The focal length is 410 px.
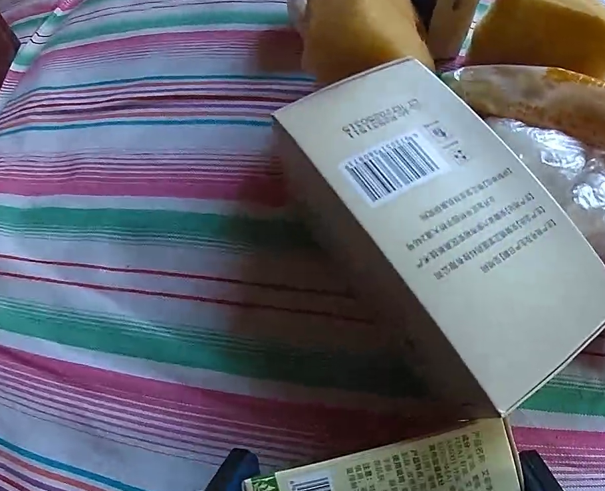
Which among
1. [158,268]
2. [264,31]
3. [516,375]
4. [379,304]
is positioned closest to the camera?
[516,375]

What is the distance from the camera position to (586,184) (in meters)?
0.095

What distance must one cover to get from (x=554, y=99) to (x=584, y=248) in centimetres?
5.5

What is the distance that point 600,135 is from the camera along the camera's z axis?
0.098 meters

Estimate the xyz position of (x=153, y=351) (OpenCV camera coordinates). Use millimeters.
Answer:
(-54, 35, 136)

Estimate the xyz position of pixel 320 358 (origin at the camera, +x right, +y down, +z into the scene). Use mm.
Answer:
(6, 37, 130)

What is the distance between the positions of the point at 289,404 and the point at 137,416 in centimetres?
5.5

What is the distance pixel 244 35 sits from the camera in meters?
0.202

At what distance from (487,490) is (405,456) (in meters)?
0.023

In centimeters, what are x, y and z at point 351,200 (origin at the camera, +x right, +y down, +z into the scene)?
(1.1, -1.1, 9.6)

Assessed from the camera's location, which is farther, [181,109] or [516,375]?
[181,109]

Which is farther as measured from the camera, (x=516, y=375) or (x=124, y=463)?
(x=124, y=463)

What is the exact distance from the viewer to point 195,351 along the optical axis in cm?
13.5

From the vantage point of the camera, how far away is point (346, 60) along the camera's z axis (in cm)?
12.0

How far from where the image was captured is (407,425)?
11.8cm

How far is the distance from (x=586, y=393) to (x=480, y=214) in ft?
0.293

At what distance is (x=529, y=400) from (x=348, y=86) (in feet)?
0.391

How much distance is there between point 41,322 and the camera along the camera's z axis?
14.4 cm

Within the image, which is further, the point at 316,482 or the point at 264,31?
the point at 264,31

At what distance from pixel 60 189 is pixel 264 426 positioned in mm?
145

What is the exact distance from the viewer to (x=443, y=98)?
0.108 m

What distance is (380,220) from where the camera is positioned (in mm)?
93

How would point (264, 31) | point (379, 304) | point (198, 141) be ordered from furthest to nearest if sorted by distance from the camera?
point (264, 31) → point (198, 141) → point (379, 304)
